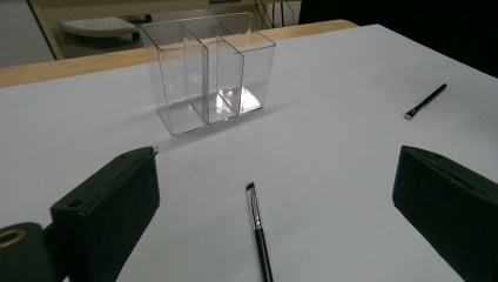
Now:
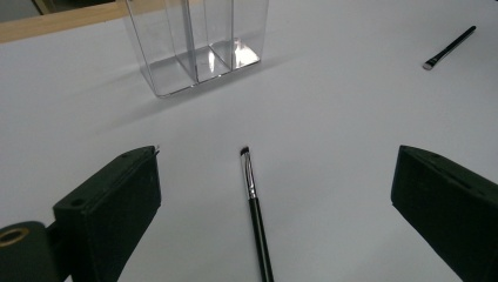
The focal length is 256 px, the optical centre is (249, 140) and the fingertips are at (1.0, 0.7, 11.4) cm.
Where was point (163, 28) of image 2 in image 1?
[181, 75]
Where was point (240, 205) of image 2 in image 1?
[246, 235]
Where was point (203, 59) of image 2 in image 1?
[213, 103]
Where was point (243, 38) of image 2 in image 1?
[248, 86]
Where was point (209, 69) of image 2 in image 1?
[217, 113]
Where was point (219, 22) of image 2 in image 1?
[229, 72]
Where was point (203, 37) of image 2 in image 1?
[213, 83]
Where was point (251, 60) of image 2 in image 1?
[254, 106]
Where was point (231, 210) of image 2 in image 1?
[237, 240]
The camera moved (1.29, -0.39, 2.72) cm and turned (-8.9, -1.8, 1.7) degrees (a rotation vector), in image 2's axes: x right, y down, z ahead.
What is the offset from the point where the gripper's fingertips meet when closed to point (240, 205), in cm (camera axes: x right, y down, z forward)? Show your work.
Same point in image 1: (246, 235)
Lens distortion: small
With the camera's turn undone = (246, 235) rotated by (8.9, 1.8, -1.7) degrees = (256, 192)
Disparity in x = 256 - 240 = 16 px
Pixels from centre = 256 - 249 = 7 px
Depth = (focal length * move right - pixels from centre * move ahead) / disparity = (256 * 1.29 - 7 * 2.72) / 16 = (330.24 - 19.04) / 16 = 311.2 / 16 = 19.4 cm
Right of the camera = (x - centre x) * depth / focal length = (240 - 249) * 19.4 / 256 = -0.7 cm
Down from the camera = (y - centre y) * depth / focal length = (205 - 140) * 19.4 / 256 = 4.9 cm
Offset = (right, down, depth) - fingertips = (-0.7, 4.9, 19.4) - (1.0, 0.7, 11.4) = (-1.7, 4.2, 8.0) cm
Is that point where the fingertips would close? no
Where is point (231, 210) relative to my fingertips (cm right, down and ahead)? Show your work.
Same point in image 1: (237, 240)
Lens distortion: small
With the camera's turn undone = (237, 240) rotated by (8.9, 1.8, -1.7) degrees = (248, 197)
Disparity in x = 248 - 231 = 17 px
Pixels from centre = 248 - 249 = -1 px
Depth = (focal length * move right - pixels from centre * move ahead) / disparity = (256 * 1.29 - (-1) * 2.72) / 17 = (330.24 - (-2.72)) / 17 = 332.96 / 17 = 19.6 cm
Right of the camera = (x - centre x) * depth / focal length = (231 - 249) * 19.6 / 256 = -1.4 cm
Down from the camera = (y - centre y) * depth / focal length = (210 - 140) * 19.6 / 256 = 5.4 cm
Offset = (right, down, depth) - fingertips = (-1.4, 5.4, 19.6) - (1.0, 0.7, 11.4) = (-2.4, 4.7, 8.2) cm
Is that point where the fingertips would close? no
